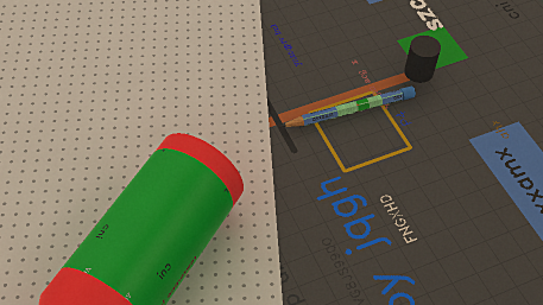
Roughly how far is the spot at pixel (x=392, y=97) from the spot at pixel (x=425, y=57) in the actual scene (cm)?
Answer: 4.1
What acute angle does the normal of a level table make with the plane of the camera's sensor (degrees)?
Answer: 53
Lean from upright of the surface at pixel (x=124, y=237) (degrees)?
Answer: 89
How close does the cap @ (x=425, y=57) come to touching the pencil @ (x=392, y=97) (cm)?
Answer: 1.2
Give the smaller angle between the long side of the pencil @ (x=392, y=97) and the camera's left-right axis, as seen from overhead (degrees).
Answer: 19
